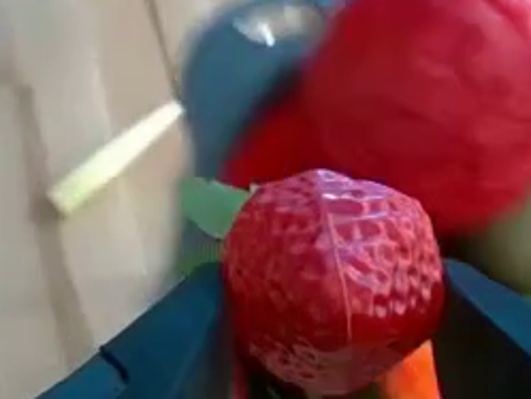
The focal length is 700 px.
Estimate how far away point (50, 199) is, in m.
0.399
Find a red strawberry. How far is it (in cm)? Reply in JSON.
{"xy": [333, 280], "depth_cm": 9.1}
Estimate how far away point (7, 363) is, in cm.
34.7
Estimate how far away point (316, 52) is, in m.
0.186
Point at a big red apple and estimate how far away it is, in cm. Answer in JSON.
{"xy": [457, 71], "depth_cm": 16.2}
